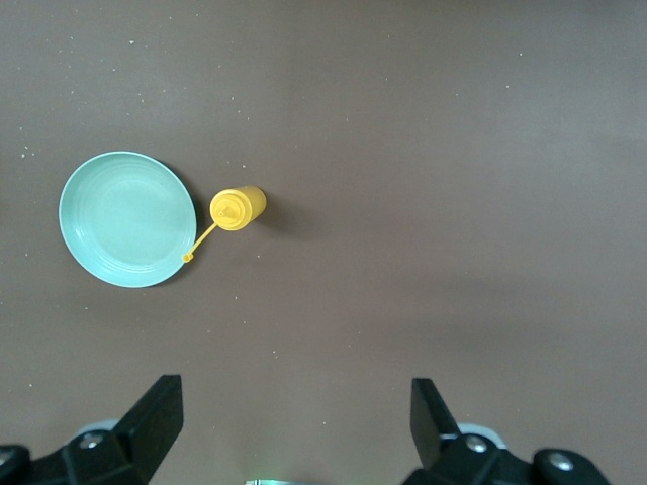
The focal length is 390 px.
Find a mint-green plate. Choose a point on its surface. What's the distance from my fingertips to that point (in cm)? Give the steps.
Where the fingertips would meet: at (300, 386), depth ≈ 16.4 cm
Mint-green plate: at (126, 211), depth ≈ 57.9 cm
Ahead = object depth − fingertip depth = 57.9 − 16.4 = 41.5 cm
Right of the fingertips ≈ -28.5 cm
Down from the fingertips ≈ -10.8 cm
Straight-line distance = √(ahead² + right² + down²) = √(41.5² + (-28.5)² + (-10.8)²) = 51.5 cm
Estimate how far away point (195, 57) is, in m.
0.544
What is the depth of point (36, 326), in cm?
61.8
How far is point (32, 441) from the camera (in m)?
0.655
